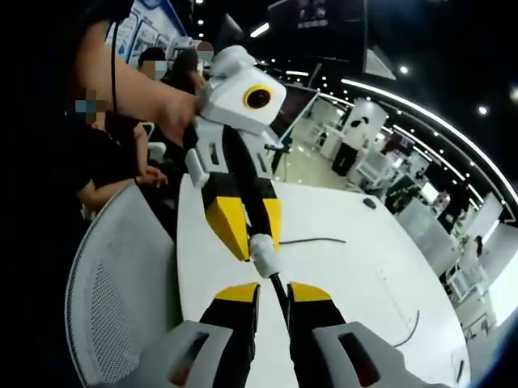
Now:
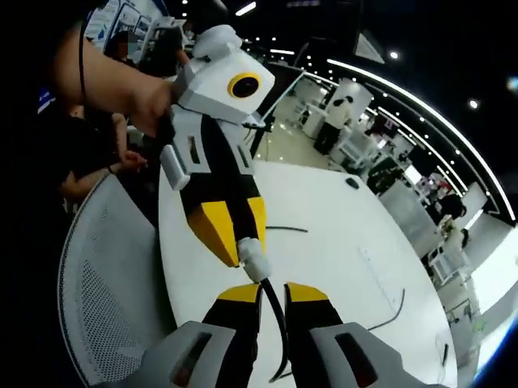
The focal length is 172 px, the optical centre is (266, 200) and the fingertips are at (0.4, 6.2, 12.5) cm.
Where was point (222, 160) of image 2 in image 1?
[240, 163]
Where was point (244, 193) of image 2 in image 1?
[260, 194]
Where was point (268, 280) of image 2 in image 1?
[277, 276]
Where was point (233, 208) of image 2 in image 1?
[248, 206]
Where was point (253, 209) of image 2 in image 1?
[268, 209]
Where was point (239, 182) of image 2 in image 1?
[255, 183]
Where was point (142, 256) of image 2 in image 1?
[158, 266]
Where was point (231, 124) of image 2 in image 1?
[250, 134]
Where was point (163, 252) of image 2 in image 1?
[179, 264]
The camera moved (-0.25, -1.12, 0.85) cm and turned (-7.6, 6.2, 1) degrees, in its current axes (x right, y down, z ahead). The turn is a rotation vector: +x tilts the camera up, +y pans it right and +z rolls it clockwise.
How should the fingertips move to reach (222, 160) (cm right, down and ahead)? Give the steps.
Match in image 1: (240, 163)
Lens distortion: too large to triangulate
Estimated depth ~ 14.0 cm
Right of the camera ~ -3.8 cm
Down from the camera ~ -3.4 cm
From the fingertips = (right, down, depth) - fingertips = (-3.8, -3.4, 14.0) - (0.4, 6.2, 12.5) = (-4.2, -9.6, 1.5) cm
Would closing now pinch that exact spot? no
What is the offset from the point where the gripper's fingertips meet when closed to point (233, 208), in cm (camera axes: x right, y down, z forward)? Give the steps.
Match in image 1: (248, 206)
Lens distortion: too large to triangulate
Estimated depth ~ 13.3 cm
Right of the camera = (x - centre x) * depth / focal length = (233 - 266) * 13.3 / 172 = -2.6 cm
Down from the camera = (y - centre y) * depth / focal length = (208 - 200) * 13.3 / 172 = 0.6 cm
From the fingertips = (right, down, depth) - fingertips = (-2.6, 0.6, 13.3) - (0.4, 6.2, 12.5) = (-3.0, -5.6, 0.8) cm
Would closing now pinch that exact spot? no
